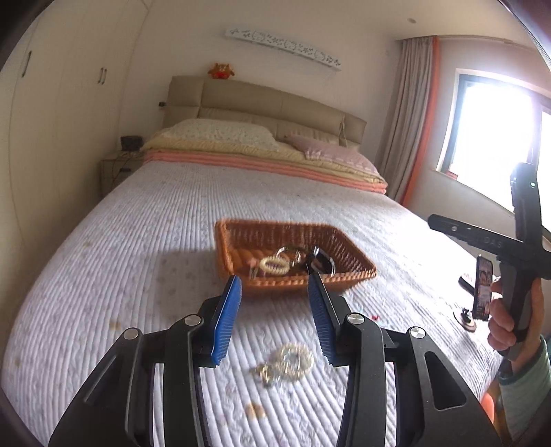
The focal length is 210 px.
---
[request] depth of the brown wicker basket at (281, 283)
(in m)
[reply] 0.29 m
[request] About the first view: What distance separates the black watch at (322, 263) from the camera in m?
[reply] 0.41 m
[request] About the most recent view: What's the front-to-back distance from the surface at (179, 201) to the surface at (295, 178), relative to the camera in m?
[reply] 0.65 m
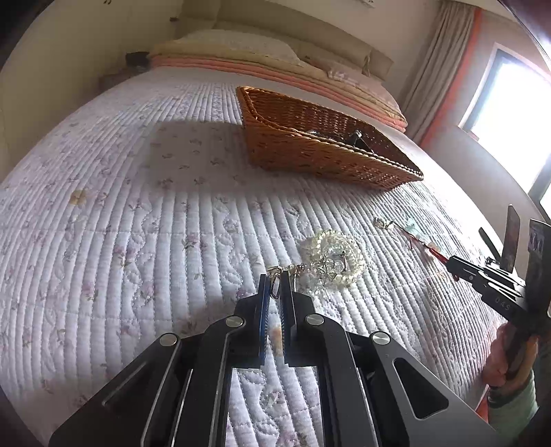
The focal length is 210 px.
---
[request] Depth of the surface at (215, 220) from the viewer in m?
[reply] 0.16 m
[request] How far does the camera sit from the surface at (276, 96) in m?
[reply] 0.30 m
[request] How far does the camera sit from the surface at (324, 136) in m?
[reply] 0.34 m
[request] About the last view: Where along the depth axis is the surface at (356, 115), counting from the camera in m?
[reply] 0.92 m
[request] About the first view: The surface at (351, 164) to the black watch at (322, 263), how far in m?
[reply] 1.24 m
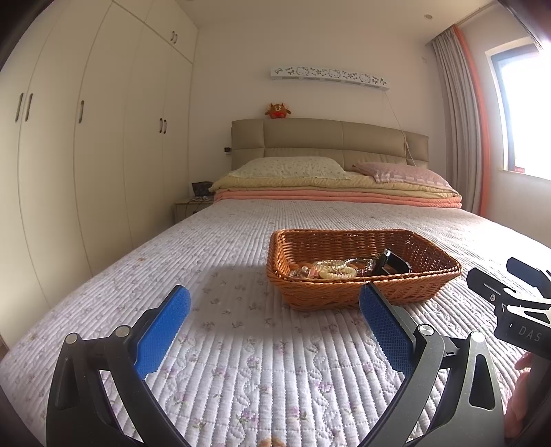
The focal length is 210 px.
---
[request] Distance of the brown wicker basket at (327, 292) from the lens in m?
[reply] 0.22 m
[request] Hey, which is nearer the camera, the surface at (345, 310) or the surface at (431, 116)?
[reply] the surface at (345, 310)
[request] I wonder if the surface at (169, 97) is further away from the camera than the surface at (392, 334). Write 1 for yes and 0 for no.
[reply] 1
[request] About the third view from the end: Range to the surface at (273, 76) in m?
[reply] 1.58 m
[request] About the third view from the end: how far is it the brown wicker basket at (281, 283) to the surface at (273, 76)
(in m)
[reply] 1.94 m
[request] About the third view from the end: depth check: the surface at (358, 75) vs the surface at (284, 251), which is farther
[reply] the surface at (358, 75)
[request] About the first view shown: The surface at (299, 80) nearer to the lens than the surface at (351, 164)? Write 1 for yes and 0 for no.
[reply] 0
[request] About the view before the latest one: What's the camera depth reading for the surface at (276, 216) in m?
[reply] 0.19 m
